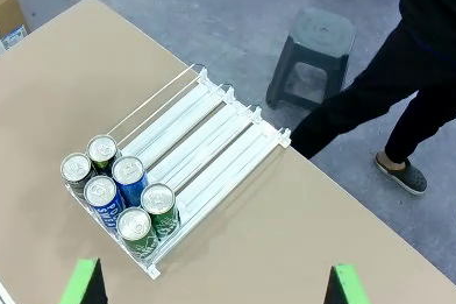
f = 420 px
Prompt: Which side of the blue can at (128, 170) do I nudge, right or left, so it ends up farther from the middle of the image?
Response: right

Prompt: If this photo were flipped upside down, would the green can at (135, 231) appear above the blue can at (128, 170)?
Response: yes

